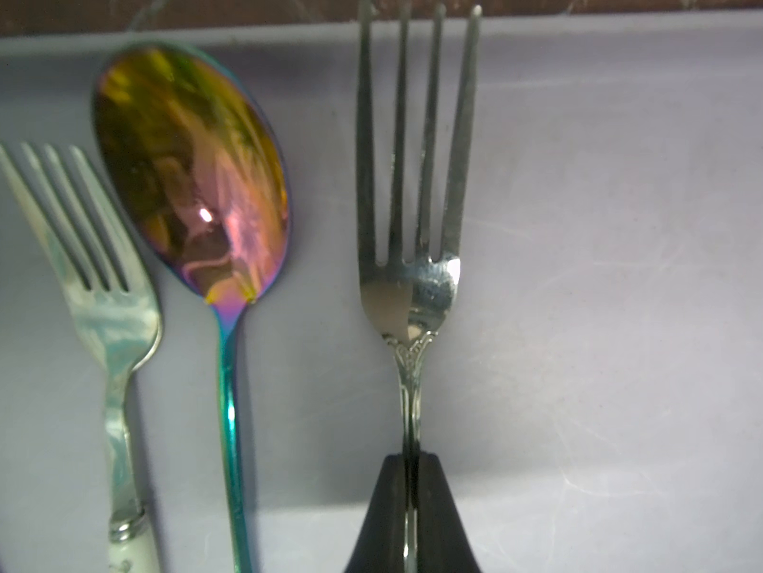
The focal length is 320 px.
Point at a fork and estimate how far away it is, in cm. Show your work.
Location: (408, 291)
Endpoints: (359, 284), (457, 289)
Apparent size = √((457 - 359)² + (289 - 284)²) = 98 px
True size ≈ 2.6 cm
Distance = focal length · true size / apparent size = 320 · 2.6 / 98 = 8.5 cm
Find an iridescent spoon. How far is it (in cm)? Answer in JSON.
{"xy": [185, 140], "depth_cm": 6.2}
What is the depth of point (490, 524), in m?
0.109
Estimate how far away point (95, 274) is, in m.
0.084
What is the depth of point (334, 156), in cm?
8.3
